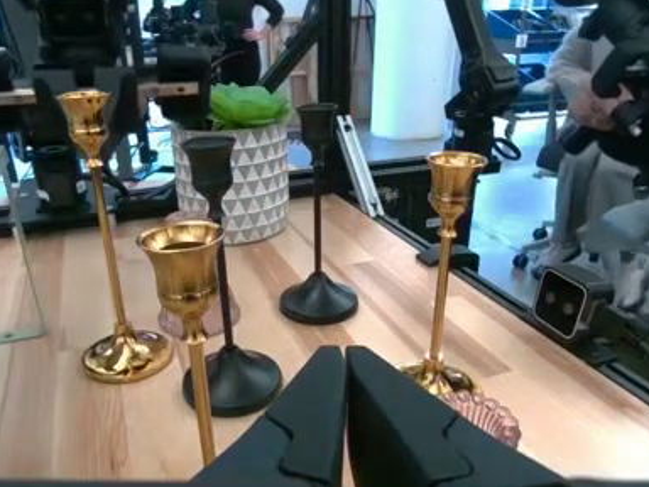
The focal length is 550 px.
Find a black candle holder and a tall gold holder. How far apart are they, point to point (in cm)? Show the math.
Black candle holder: at (320, 301), depth ≈ 46.8 cm
Tall gold holder: at (129, 355), depth ≈ 40.5 cm
Offset in the image plane ≈ 14.9 cm
Depth offset = 46.8 - 40.5 = 6.3 cm
Distance = √(offset in the image plane² + depth offset²) = √(14.9² + 6.3²) = 16.2 cm
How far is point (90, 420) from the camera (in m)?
0.357
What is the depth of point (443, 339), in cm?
43.5
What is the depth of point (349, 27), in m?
0.695
